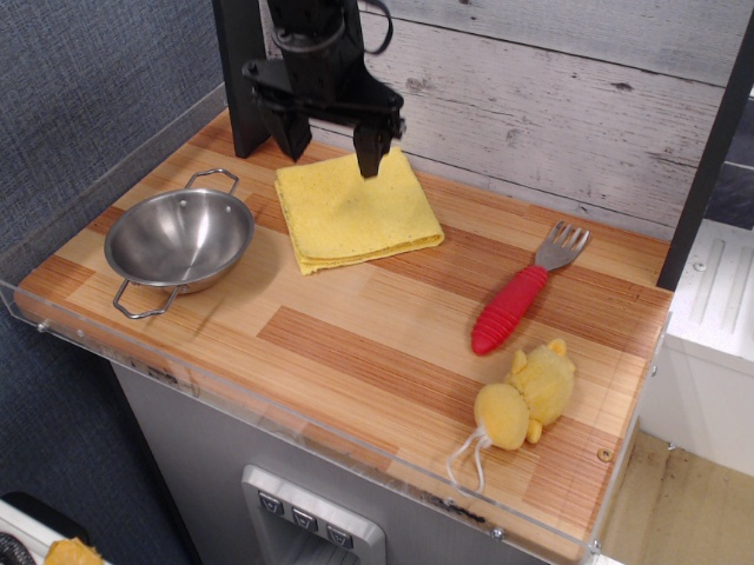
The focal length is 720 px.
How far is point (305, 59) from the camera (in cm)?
39.5
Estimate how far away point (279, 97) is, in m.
0.443
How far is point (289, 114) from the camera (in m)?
0.453
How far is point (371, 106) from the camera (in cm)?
43.2
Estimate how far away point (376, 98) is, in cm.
41.0
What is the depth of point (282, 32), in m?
0.380
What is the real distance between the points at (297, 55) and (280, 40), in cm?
1.8
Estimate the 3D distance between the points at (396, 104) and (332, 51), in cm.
4.6
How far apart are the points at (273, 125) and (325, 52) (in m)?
0.082
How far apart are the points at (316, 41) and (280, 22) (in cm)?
2.2
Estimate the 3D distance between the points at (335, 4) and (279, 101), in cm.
8.8
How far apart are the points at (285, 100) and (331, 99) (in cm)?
4.2
